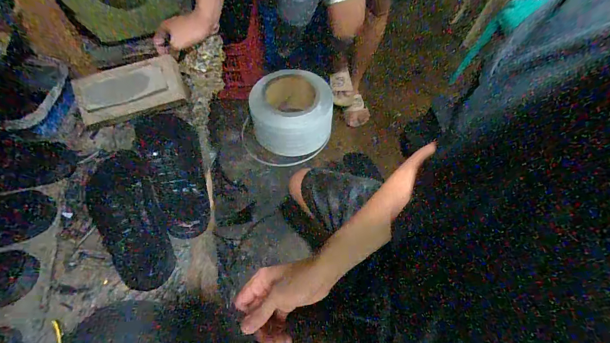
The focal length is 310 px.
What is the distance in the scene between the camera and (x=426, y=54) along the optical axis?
1054mm

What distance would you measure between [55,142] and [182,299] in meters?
0.369

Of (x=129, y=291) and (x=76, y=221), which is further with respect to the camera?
(x=76, y=221)

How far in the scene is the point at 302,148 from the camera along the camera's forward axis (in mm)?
1263

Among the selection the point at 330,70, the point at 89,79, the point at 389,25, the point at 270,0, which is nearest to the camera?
the point at 89,79

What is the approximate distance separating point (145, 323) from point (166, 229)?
13.4cm

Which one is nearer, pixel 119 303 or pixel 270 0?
pixel 119 303

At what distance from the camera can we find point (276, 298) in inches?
16.68

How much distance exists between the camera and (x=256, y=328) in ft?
1.326

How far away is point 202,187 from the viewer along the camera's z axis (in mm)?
530

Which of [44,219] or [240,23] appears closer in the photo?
[44,219]

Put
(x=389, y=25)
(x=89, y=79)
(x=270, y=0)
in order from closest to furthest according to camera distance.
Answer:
(x=89, y=79), (x=270, y=0), (x=389, y=25)

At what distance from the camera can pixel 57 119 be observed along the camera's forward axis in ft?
1.813

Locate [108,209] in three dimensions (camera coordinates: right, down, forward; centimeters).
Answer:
(-31.8, 6.1, 49.7)

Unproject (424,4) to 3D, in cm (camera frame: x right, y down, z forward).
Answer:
(36.3, -50.4, 93.2)

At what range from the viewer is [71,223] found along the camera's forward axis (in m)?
0.499

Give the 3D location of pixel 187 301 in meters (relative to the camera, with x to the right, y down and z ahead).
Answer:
(-0.168, 0.186, 0.440)

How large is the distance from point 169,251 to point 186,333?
0.410ft

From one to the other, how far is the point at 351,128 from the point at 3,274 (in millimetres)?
1190

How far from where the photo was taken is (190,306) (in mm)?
435

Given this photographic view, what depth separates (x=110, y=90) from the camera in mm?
562

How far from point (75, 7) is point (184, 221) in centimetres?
53.4

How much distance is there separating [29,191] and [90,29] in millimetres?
409
